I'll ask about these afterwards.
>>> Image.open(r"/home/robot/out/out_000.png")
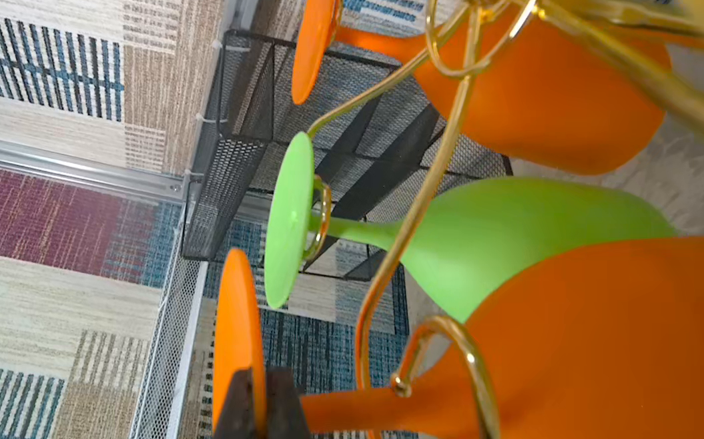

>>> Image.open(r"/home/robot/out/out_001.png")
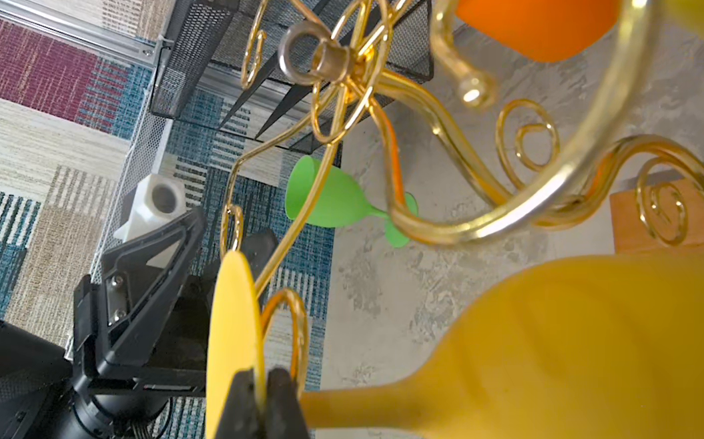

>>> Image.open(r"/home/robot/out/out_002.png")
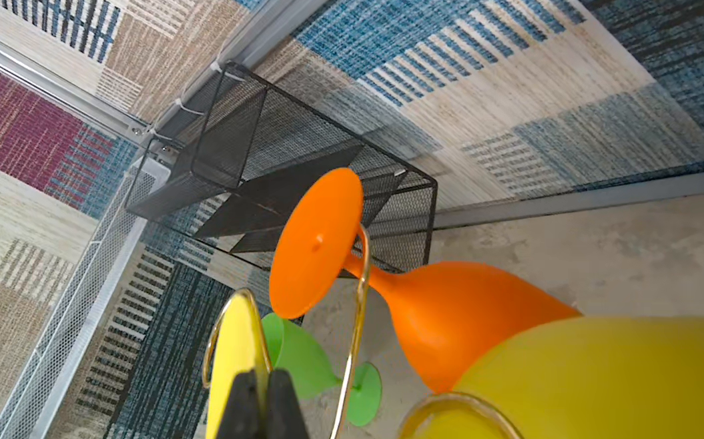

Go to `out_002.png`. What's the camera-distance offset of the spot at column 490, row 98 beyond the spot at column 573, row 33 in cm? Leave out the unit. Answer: 9.3
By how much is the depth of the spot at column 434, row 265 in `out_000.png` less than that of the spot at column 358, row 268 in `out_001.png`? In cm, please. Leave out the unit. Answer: 54.1
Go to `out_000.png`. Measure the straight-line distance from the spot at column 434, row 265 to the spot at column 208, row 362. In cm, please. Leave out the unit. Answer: 57.4
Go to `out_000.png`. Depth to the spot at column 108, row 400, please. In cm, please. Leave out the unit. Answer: 62.1
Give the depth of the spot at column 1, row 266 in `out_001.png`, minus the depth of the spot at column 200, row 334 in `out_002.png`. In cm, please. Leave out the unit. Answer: -19.1
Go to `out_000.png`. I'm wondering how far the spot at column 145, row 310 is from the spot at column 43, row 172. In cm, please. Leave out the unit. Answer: 27.8
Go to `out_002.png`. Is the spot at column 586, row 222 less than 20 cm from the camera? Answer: nope
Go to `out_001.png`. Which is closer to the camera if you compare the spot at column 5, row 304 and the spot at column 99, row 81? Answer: spot at column 5, row 304
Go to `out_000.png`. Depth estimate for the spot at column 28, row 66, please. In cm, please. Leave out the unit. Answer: 49.0
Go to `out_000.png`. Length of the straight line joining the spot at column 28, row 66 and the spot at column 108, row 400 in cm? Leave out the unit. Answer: 44.3
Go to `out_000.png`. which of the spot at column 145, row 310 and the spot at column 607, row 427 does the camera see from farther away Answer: spot at column 145, row 310
